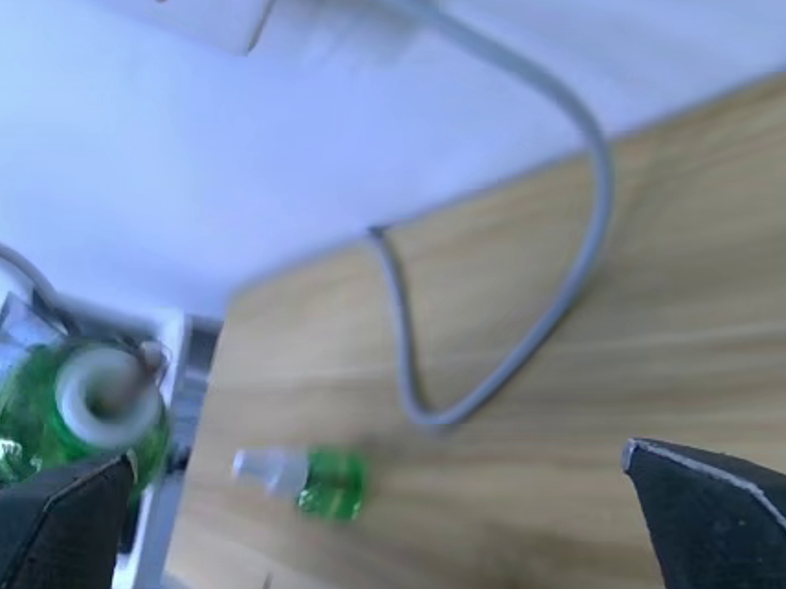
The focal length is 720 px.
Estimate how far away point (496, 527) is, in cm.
35.1
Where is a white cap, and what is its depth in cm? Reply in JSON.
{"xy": [278, 468], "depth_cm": 43.1}
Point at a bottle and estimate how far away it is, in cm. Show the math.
Position in the image: (324, 477)
Endpoints: (259, 484), (366, 484)
Span in the image = 366 − 259 = 107 px
Actual span ≈ 6.9 cm
Depth = focal length × actual span ÷ span in the image = 720 × 6.9 ÷ 107 = 46.4 cm
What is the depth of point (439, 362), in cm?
42.6
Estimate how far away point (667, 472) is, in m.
0.094
